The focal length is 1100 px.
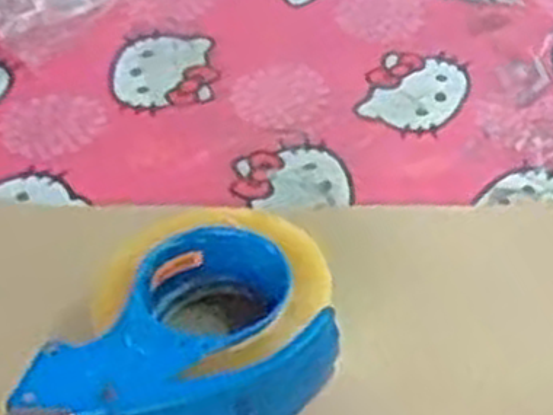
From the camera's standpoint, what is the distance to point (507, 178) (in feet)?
2.331

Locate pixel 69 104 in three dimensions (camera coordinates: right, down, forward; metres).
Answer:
(-0.138, -0.072, 0.788)

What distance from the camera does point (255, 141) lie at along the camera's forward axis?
75.2cm

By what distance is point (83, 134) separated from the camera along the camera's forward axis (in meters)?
0.767

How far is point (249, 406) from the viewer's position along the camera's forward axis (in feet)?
1.895

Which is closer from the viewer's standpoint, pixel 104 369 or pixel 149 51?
pixel 104 369

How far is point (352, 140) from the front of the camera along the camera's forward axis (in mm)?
746

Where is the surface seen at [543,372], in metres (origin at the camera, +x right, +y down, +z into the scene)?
(0.148, 0.092, 0.604)

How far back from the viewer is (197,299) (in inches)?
26.08

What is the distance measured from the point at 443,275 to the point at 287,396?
124 mm

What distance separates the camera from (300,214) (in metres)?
0.694

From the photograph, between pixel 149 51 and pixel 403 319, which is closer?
pixel 403 319

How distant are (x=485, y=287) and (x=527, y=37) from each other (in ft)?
0.828

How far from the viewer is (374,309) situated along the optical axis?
0.630 meters

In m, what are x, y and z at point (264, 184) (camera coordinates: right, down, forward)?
(-0.007, -0.015, 0.723)

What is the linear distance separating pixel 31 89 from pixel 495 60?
0.325 m

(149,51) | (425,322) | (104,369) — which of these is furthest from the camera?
(149,51)

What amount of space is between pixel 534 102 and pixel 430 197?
11.9cm

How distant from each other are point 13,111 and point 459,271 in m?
0.327

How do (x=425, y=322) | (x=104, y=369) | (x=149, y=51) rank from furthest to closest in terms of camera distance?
1. (x=149, y=51)
2. (x=425, y=322)
3. (x=104, y=369)

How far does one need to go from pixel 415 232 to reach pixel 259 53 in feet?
0.691

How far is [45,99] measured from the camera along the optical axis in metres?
0.787

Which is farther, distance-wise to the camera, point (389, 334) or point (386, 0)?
point (386, 0)
